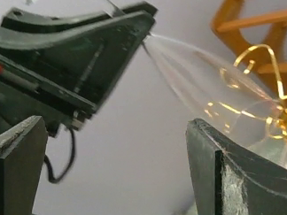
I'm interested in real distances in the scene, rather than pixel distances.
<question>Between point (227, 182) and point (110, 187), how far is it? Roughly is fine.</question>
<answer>About 0.75 meters, straight-line.</answer>
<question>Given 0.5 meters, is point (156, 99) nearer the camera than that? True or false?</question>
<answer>false</answer>
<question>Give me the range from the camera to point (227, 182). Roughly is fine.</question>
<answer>Around 0.09 meters.</answer>
